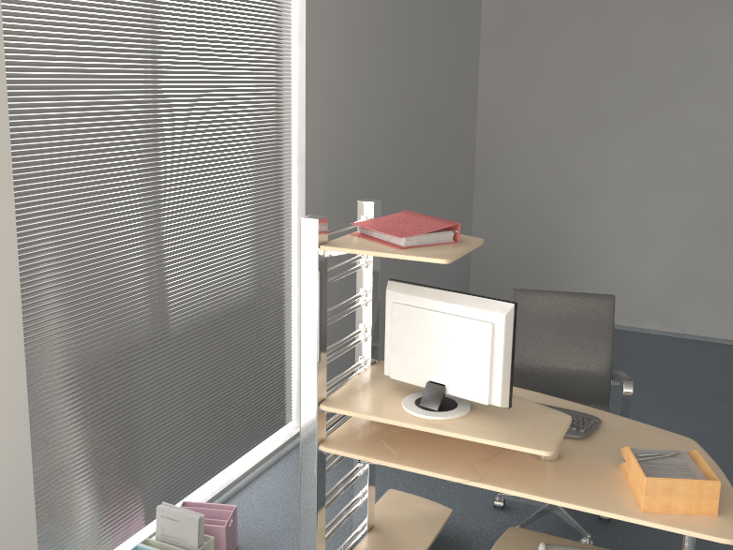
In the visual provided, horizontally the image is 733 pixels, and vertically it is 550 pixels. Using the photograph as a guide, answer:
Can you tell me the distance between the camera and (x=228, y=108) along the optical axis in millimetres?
3883

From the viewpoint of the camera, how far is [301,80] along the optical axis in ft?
14.4

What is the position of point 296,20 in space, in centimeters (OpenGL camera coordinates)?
(-37, 135, -434)

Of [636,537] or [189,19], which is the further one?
[636,537]

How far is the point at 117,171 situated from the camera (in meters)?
3.25

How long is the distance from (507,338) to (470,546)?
1371 millimetres

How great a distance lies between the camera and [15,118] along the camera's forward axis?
2.75 m

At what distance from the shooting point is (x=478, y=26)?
22.9ft

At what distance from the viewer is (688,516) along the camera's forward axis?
2.62 meters

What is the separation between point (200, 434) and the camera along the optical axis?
399cm

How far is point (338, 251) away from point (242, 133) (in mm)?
1428

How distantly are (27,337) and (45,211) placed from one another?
45cm

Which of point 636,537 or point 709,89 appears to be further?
point 709,89

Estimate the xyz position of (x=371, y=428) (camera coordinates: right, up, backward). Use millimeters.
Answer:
(19, -585, -3195)

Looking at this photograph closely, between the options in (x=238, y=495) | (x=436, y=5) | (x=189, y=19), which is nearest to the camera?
(x=189, y=19)

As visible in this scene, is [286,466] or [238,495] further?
[286,466]

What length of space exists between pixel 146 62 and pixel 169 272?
0.90m

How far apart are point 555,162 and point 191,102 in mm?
4125

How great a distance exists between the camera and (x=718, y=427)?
5.11 m

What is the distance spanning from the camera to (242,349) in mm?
4248

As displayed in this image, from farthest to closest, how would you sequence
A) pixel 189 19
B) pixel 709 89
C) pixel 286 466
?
pixel 709 89
pixel 286 466
pixel 189 19

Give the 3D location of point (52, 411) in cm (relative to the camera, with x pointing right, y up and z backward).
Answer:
(-117, -51, -308)

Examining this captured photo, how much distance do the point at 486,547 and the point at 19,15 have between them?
2.88 m
